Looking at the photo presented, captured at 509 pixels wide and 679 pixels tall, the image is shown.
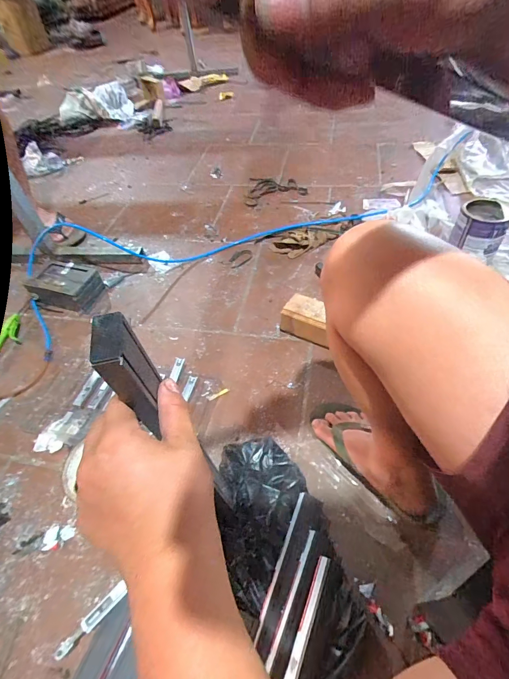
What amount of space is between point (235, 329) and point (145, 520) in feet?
2.389

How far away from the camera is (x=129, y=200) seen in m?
1.361

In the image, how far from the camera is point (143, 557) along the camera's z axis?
0.627 ft

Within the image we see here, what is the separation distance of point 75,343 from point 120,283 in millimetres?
249

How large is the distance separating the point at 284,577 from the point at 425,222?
101.3 cm

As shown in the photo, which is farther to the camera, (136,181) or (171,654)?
(136,181)

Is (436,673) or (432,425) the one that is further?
(432,425)

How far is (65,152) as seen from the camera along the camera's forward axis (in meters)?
1.704

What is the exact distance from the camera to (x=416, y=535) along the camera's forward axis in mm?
584

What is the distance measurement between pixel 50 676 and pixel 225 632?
1.804 feet

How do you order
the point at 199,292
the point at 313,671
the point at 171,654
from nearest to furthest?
the point at 171,654 → the point at 313,671 → the point at 199,292

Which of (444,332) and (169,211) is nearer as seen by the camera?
(444,332)

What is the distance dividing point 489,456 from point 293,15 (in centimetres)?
38.4

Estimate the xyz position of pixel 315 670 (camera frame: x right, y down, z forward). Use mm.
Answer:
(82, 448, 474)

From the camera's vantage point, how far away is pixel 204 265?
1087 millimetres

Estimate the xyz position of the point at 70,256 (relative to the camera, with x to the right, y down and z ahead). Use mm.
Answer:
(-577, -261, 1097)

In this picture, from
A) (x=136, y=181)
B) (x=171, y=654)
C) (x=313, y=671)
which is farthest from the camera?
(x=136, y=181)

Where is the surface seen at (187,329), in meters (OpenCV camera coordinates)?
(-0.176, -0.025, 0.923)

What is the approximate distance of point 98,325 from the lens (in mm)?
213

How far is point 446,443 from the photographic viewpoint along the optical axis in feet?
1.235

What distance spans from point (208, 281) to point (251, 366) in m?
0.330

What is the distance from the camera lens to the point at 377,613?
1.712 feet

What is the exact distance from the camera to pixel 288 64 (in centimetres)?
16.1
